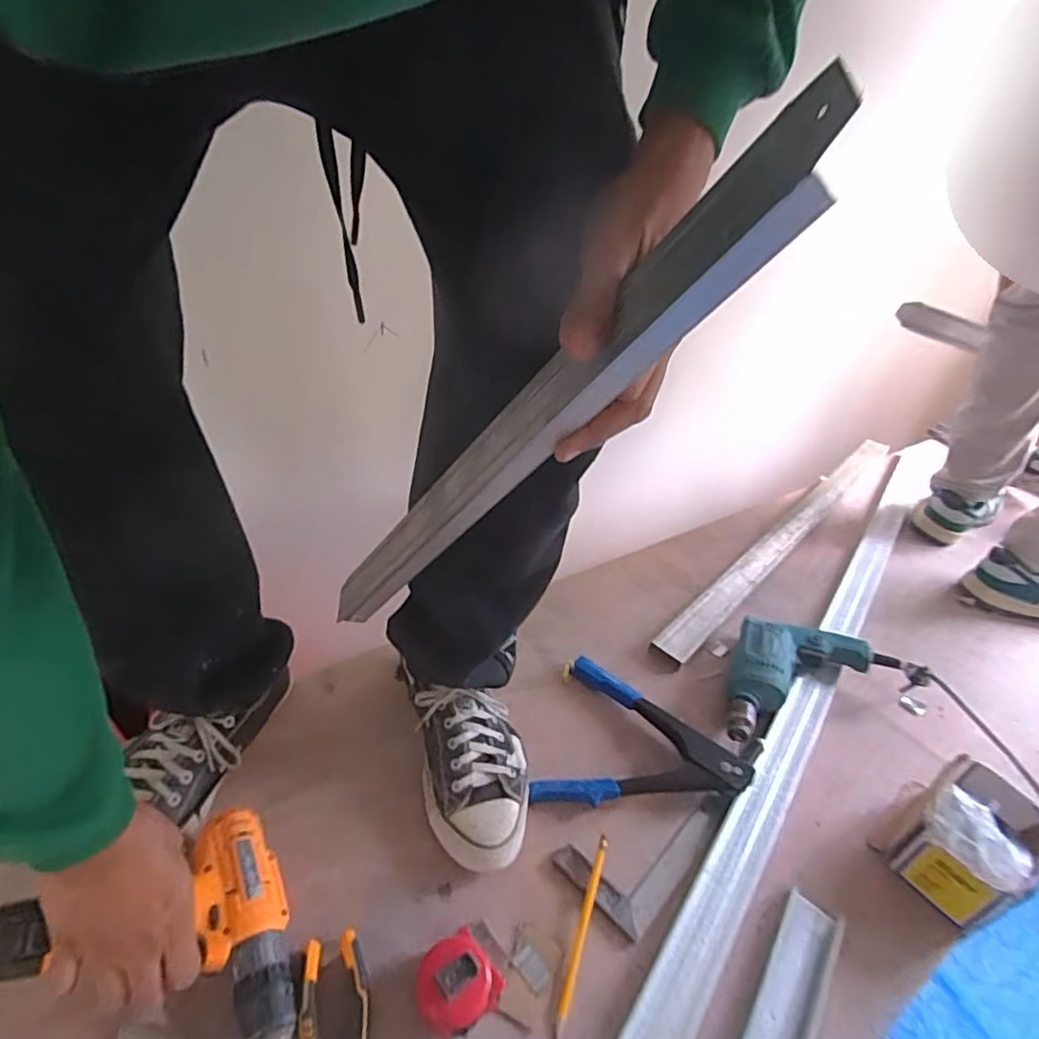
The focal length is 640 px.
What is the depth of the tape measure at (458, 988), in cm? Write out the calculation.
Edges: (419, 1015), (492, 962)
Physical size ~ 7.6 cm
Size in pixels = sqrt((492 - 419)**2 + (1015 - 962)**2) = 90 px
Distance = focal length * physical size / size in pixels = 640 * 7.6 / 90 = 54.0 cm
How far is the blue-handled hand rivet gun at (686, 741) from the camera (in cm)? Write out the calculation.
Edges: (531, 781), (751, 781)
Physical size ~ 25.6 cm
Size in pixels = 751 - 531 = 220 px
Distance = focal length * physical size / size in pixels = 640 * 25.6 / 220 = 74.5 cm
